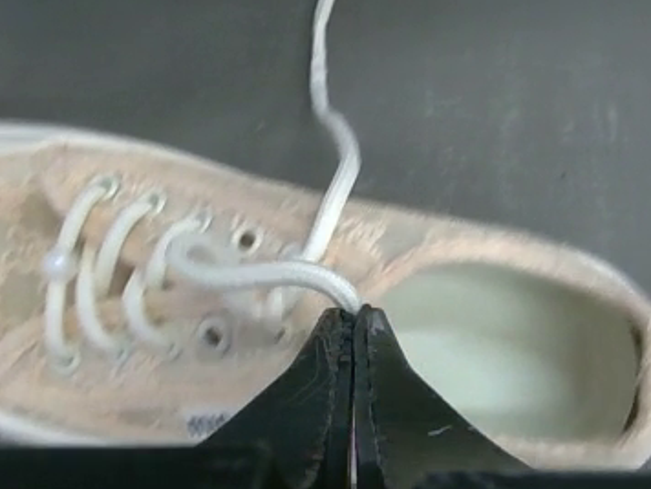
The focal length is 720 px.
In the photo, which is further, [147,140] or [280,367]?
[147,140]

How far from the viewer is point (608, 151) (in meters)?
0.243

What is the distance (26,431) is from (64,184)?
68mm

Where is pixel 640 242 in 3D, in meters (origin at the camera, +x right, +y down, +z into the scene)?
(0.107, -0.001, 0.237)

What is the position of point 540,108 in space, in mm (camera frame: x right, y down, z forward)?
(75, -47, 247)

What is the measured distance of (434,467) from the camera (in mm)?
74

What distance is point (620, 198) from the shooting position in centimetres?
24.0

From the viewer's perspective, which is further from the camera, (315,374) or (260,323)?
(260,323)

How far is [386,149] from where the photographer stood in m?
0.248

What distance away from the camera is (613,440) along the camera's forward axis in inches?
5.87

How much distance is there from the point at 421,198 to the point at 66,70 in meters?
0.136

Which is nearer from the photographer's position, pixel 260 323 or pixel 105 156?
pixel 260 323

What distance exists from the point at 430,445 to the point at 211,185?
0.411 ft

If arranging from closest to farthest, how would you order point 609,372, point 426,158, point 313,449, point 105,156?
point 313,449 < point 609,372 < point 105,156 < point 426,158

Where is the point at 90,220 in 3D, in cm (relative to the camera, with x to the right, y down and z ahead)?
(-6.3, -0.6, 19.3)

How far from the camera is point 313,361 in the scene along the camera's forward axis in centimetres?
11.3

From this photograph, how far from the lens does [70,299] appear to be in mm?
190

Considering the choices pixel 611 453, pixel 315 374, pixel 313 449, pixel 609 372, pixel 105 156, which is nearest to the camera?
pixel 313 449

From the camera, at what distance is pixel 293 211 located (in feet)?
0.593

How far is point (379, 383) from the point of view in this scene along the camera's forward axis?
10.3 centimetres

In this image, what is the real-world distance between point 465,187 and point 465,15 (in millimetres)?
64

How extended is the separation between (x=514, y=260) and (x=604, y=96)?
114 mm
